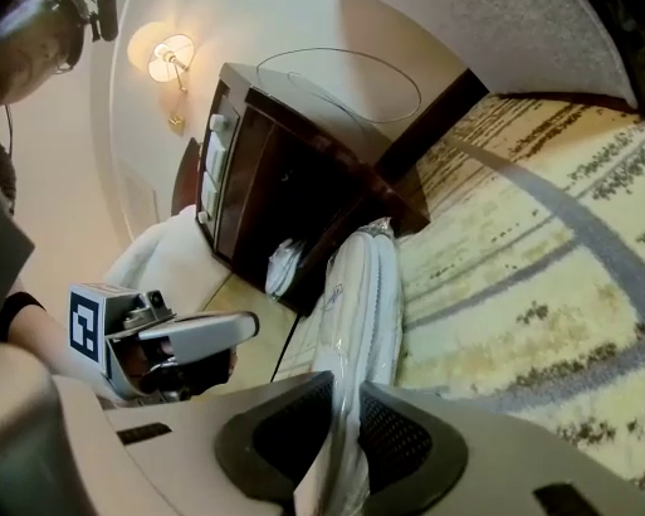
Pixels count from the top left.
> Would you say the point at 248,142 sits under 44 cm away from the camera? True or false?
True.
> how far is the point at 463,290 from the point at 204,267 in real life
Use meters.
0.695 m.
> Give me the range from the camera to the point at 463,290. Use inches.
6.0 in.
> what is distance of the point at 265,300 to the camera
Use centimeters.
64.6 cm.
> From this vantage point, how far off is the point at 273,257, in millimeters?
576 mm.
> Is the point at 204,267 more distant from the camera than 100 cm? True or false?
False.
